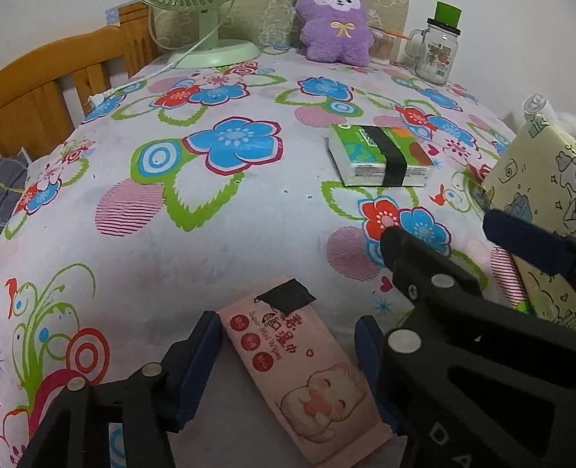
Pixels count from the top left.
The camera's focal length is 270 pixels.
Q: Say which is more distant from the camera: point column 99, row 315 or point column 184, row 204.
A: point column 184, row 204
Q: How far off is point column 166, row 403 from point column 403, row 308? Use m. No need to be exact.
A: 0.12
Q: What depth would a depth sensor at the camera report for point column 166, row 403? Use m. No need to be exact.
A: 0.06
